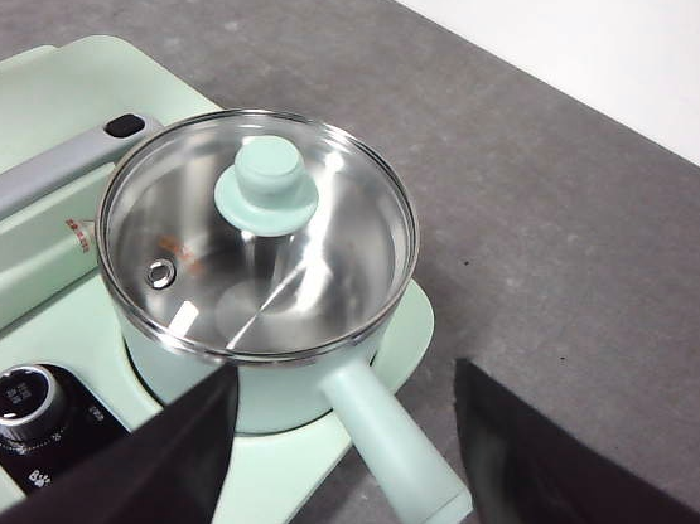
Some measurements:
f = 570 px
If a vertical line is drawn on the image halfway between the lid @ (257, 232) and the knob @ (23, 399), is the knob to its right or left?

Left.

Working up from the photo's lower edge, would the lid be met sooner than the knob?

No.

Seen from the camera, in which direction would pushing the knob sideways never bring it nearer to the lid: left or right?

Left.

